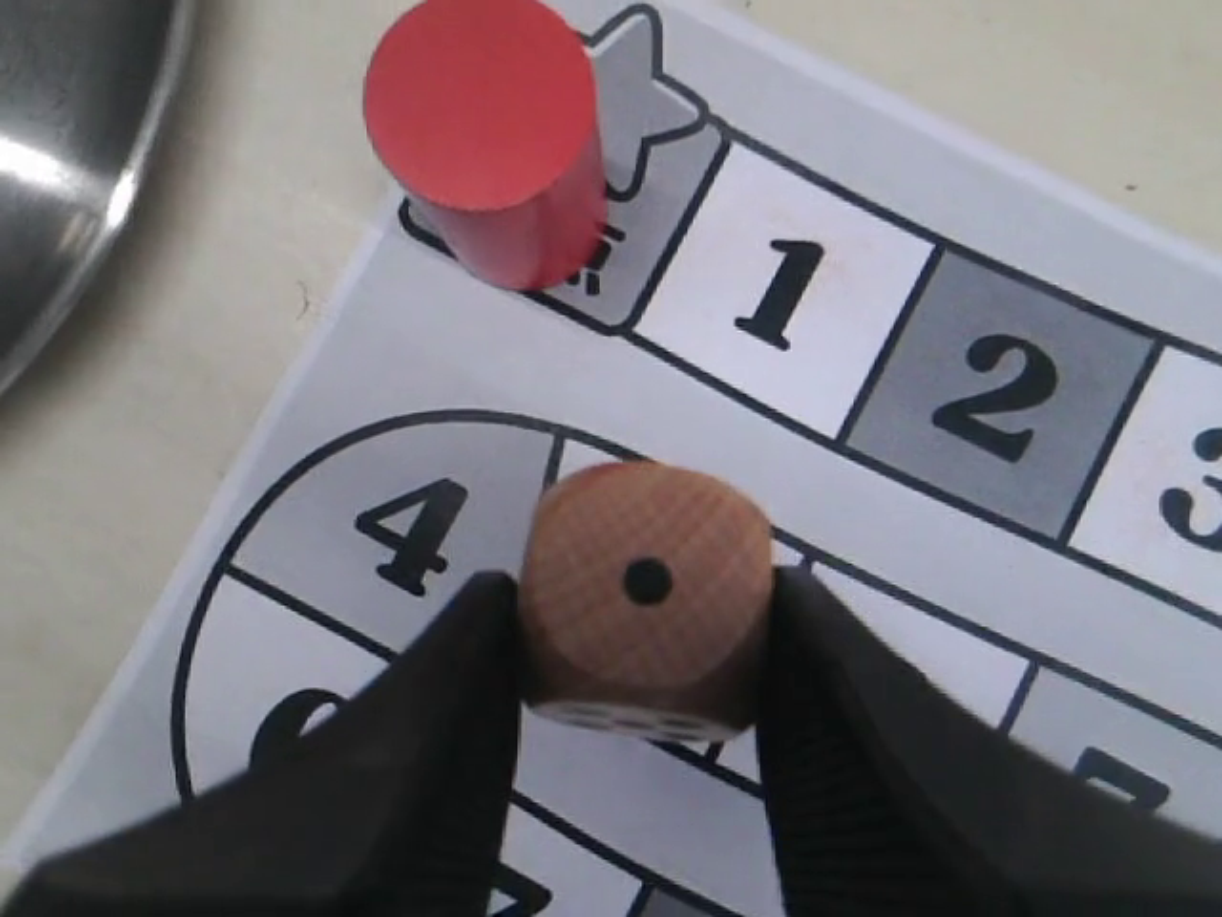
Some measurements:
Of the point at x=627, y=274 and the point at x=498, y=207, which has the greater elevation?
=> the point at x=498, y=207
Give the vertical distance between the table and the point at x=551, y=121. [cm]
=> 5.5 cm
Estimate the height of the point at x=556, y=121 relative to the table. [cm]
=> 5.5 cm
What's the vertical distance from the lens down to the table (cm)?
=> 18.6 cm
